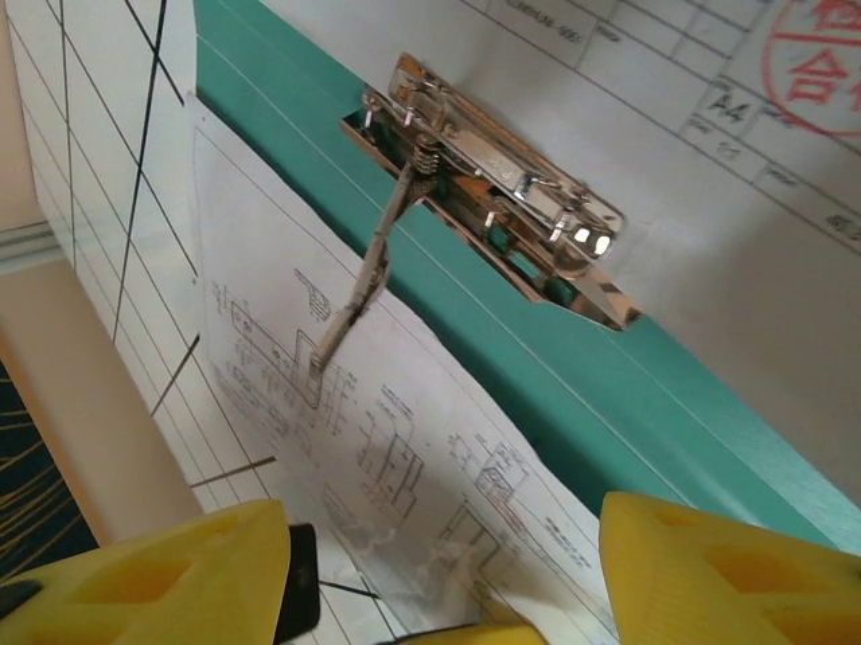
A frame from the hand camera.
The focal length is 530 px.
Left or right of the gripper: the red stamp @ [807, 55]? Tell me briefly.
Easy: right.
Left or right of the gripper: the metal clip @ [491, 188]? Tell me briefly.
Easy: right.
up or down, end-effector frame, gripper line to the metal clip @ [491, 188], how far
Round it. Tell me briefly.
About 0.04 m up.
